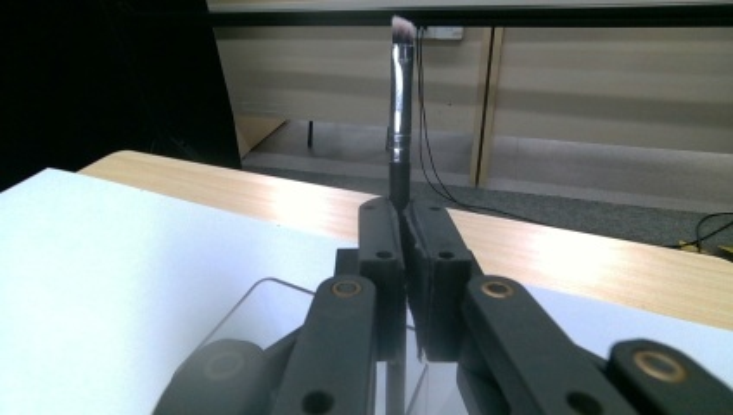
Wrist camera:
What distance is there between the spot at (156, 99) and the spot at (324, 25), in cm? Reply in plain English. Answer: The real-world distance between the spot at (156, 99) and the spot at (324, 25) is approximately 58.7 cm.
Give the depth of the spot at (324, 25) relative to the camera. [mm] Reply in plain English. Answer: From the lens, the spot at (324, 25) is about 956 mm away.
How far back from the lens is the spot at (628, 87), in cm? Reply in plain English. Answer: The camera sees the spot at (628, 87) at a depth of 114.7 cm.
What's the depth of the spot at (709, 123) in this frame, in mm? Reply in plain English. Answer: From the lens, the spot at (709, 123) is about 1125 mm away.
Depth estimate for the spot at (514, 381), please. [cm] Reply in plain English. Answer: The spot at (514, 381) is at a depth of 5.1 cm.
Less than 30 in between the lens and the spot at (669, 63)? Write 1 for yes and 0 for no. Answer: 0
